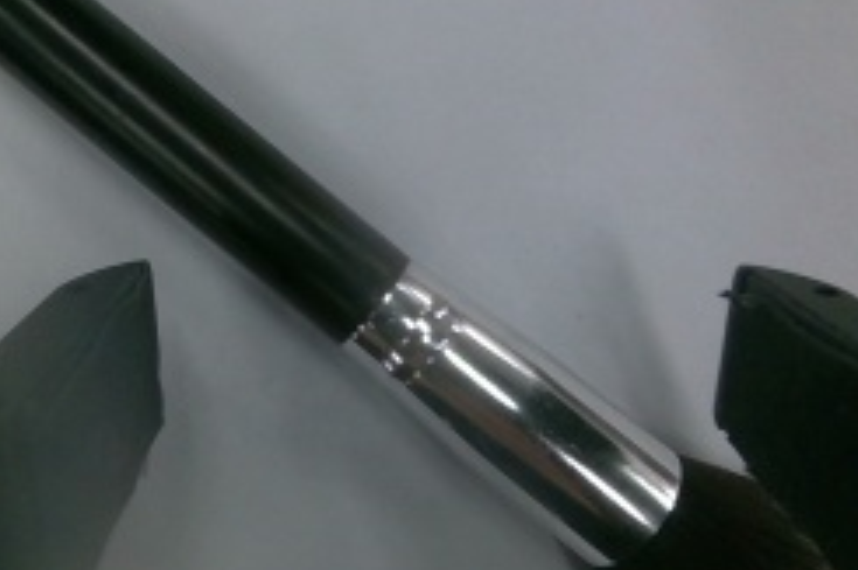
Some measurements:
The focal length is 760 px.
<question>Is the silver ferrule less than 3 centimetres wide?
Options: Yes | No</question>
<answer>Yes</answer>
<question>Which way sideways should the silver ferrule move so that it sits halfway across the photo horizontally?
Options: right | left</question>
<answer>left</answer>
